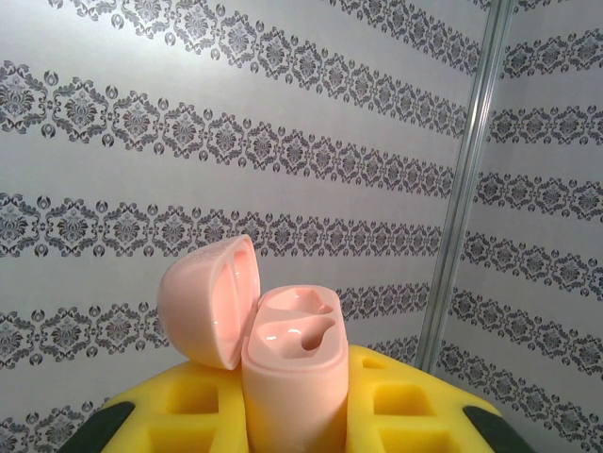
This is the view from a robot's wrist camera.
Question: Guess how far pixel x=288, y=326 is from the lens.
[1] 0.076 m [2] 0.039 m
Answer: 1

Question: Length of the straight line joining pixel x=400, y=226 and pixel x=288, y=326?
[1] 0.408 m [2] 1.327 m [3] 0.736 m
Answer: 3

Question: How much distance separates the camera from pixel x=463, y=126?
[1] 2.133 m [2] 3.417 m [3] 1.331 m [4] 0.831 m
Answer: 4

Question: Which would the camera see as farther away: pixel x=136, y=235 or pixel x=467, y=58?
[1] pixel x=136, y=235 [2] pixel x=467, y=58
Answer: 2

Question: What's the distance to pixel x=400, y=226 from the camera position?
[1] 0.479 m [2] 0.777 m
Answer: 2

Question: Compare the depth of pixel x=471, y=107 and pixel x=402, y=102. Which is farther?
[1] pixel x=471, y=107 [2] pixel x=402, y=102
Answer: 1

